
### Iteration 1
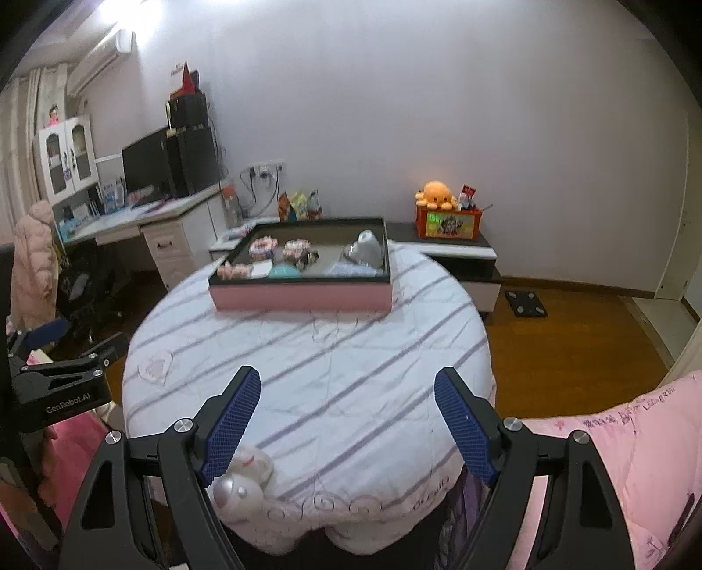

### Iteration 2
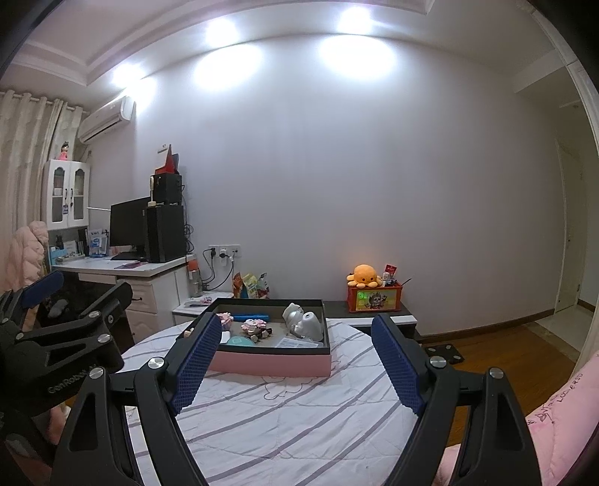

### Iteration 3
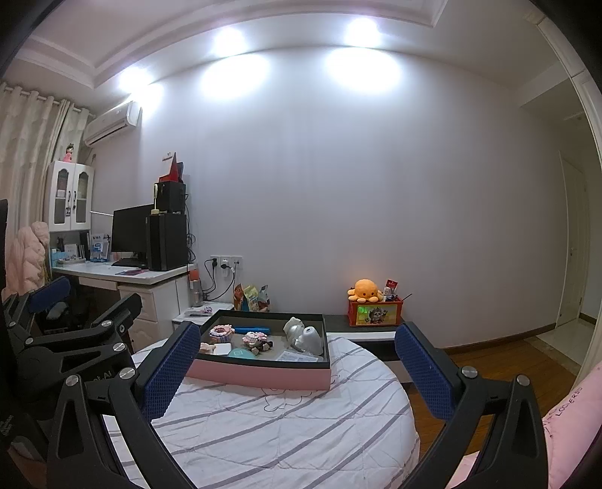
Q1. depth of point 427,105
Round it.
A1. 1.30 m

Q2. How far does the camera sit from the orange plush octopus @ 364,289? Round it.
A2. 1.32 m

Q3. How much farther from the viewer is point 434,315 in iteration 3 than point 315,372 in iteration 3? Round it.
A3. 1.13 m

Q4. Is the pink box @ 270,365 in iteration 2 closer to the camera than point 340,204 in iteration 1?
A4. yes

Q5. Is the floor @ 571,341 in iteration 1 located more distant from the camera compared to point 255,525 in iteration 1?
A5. yes

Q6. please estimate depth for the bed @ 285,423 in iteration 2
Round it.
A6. 0.25 m

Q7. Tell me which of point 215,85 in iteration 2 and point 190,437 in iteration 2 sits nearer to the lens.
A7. point 190,437 in iteration 2

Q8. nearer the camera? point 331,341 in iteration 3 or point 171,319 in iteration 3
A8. point 331,341 in iteration 3

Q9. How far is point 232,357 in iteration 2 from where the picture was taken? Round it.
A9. 0.36 m

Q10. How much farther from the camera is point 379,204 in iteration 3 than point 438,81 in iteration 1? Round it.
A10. 0.46 m

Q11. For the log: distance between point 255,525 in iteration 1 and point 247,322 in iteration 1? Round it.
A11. 0.28 m

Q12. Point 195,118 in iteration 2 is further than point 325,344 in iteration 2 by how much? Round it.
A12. 1.04 m

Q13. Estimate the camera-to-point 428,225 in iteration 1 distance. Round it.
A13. 1.28 m

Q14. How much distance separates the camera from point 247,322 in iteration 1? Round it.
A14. 0.38 m

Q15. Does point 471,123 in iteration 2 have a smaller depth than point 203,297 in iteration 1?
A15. no

